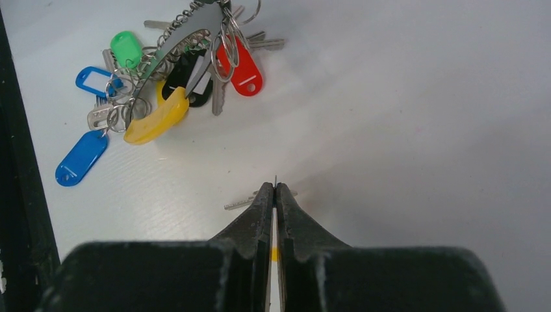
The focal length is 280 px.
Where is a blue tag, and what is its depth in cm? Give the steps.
Position in the image: (90, 146)
Edge pixels: (60, 184), (103, 131)
Apparent size = √((103 − 60)² + (184 − 131)²) = 68 px
Actual size ≈ 5.0 cm
Depth = focal length × actual size ÷ apparent size = 280 × 5.0 ÷ 68 = 20.6 cm
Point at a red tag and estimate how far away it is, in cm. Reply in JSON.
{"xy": [247, 81], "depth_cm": 20.5}
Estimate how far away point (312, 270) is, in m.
0.033
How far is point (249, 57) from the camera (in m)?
0.203
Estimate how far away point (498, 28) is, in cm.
19.7
